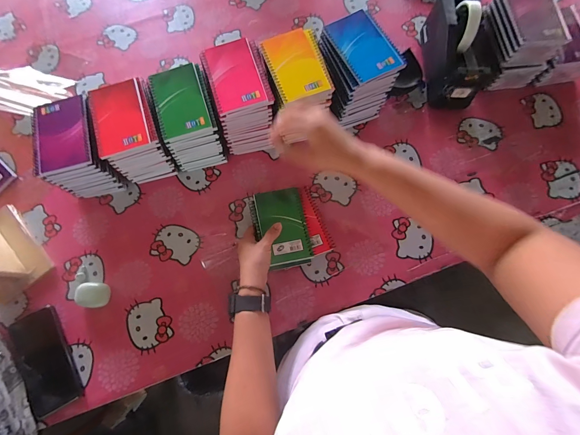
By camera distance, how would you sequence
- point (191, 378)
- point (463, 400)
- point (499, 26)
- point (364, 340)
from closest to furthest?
point (463, 400) < point (364, 340) < point (499, 26) < point (191, 378)

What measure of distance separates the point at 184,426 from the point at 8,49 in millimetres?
1441

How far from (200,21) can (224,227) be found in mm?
496

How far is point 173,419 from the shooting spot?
1.180 meters

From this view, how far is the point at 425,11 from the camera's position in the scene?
25.85 inches

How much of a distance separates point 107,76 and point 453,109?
0.744 metres

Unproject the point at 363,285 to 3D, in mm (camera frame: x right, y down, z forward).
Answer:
(130, 122, 502)

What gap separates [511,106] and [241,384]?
723 mm

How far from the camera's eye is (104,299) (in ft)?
1.545

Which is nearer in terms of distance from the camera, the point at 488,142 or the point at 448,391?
the point at 448,391

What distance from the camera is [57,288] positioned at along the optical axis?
1.564 feet

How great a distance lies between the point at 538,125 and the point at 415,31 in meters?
0.325

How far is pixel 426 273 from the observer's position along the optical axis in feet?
1.666

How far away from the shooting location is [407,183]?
1.123 feet

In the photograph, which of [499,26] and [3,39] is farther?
[3,39]

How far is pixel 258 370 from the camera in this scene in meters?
0.362

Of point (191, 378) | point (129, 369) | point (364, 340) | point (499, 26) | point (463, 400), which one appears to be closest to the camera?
point (463, 400)

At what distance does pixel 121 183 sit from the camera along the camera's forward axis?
20.50 inches

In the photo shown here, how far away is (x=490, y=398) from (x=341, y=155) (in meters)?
0.265

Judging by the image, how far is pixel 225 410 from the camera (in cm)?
34.5

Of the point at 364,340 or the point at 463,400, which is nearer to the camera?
the point at 463,400

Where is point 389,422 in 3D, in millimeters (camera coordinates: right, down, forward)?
(74, 153, 208)

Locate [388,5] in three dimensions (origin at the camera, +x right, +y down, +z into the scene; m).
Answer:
(0.226, -0.489, 0.663)
